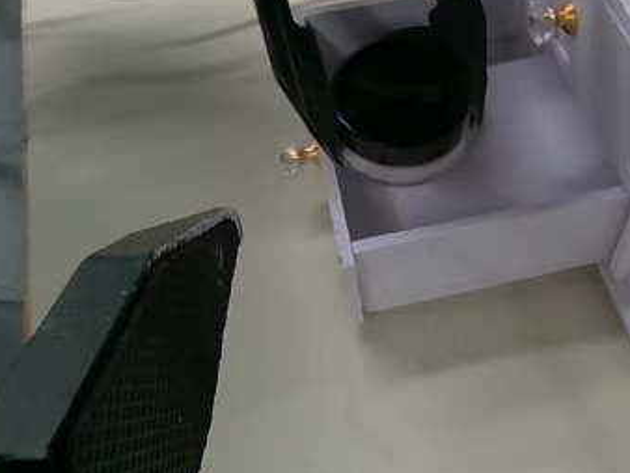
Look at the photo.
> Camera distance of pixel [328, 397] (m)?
From where the picture was taken, pixel [328, 397] is about 0.301 m away.
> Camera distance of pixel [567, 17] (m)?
From where the picture was taken, pixel [567, 17] is about 0.273 m away.
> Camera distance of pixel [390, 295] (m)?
From where the picture was taken, pixel [390, 295] is about 0.305 m away.
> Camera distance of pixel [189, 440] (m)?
From where the picture was taken, pixel [189, 440] is about 0.087 m away.
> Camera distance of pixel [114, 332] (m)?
From where the picture was taken, pixel [114, 332] is about 0.070 m away.
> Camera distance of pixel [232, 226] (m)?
From where the picture was taken, pixel [232, 226] is about 0.107 m away.
